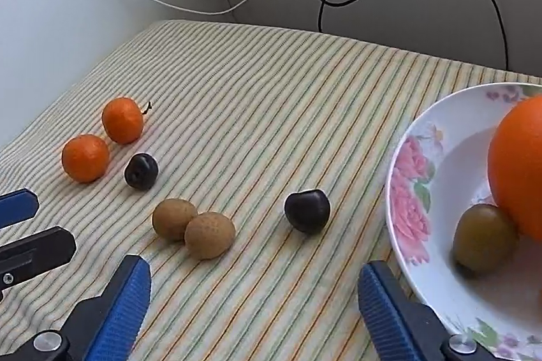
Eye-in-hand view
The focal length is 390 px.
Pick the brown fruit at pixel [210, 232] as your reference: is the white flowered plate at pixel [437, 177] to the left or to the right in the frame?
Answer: Right.
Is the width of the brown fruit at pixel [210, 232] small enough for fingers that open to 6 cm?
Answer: Yes.
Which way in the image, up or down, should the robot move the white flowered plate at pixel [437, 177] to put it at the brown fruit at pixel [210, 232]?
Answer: Down.
